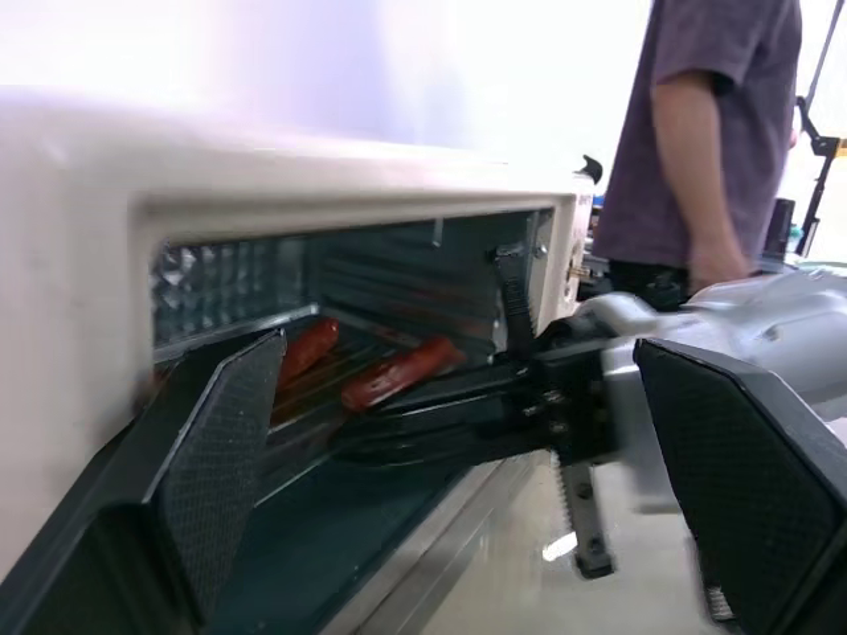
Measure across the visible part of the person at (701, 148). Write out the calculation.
True size ≈ 28.1 cm
Opposite edges: (624, 129), (782, 168)
Size in the image = sqrt((782 - 624)^2 + (168 - 129)^2) = 163 px
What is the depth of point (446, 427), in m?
0.187
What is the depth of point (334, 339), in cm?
40.9
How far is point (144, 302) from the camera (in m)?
0.088
